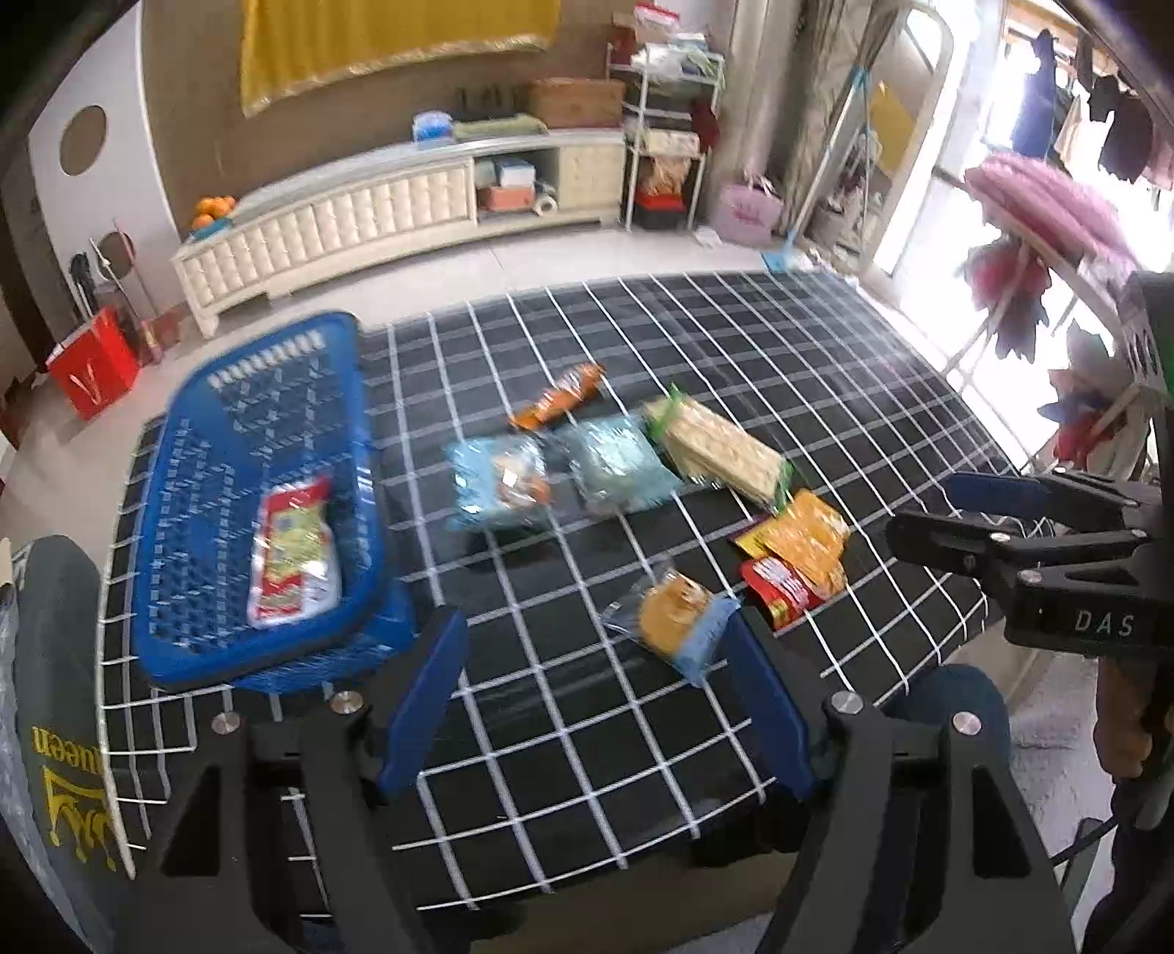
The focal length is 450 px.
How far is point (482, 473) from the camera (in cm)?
31.0
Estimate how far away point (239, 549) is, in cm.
28.9
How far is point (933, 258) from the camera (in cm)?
118.7
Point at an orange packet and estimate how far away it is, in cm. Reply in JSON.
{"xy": [557, 396], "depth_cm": 37.1}
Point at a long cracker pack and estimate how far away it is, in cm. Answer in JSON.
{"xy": [715, 448], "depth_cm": 34.7}
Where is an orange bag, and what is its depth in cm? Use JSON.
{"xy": [807, 535], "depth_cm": 32.3}
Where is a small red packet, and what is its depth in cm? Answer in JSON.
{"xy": [781, 587], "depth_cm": 29.2}
